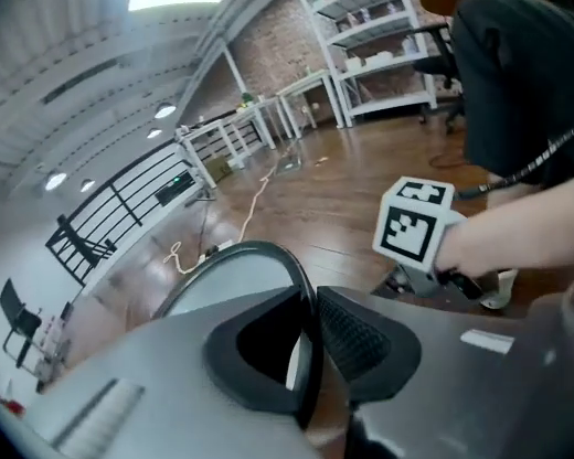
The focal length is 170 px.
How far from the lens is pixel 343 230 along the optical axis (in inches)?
22.07

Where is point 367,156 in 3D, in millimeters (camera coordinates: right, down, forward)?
(497, -454, 897)

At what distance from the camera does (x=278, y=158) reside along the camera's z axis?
1774 millimetres

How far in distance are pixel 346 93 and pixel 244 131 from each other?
7.482 ft

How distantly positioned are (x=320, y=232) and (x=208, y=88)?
16.693ft

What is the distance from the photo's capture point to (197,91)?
11.802 ft

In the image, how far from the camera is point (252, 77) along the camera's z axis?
2456 mm

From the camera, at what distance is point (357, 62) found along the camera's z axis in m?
1.133

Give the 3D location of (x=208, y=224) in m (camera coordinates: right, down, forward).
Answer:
(-0.577, -0.027, 1.183)

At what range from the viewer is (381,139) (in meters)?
1.008

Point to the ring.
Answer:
(276, 259)

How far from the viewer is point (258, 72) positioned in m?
2.299

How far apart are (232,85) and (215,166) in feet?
7.337

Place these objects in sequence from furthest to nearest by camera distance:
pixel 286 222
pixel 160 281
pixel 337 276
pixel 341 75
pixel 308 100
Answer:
pixel 308 100, pixel 341 75, pixel 160 281, pixel 286 222, pixel 337 276

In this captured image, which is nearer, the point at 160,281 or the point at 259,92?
the point at 160,281

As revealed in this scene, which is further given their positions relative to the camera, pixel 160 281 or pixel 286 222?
pixel 160 281

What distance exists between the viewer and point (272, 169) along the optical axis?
1.528 meters

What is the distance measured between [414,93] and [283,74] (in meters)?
2.119
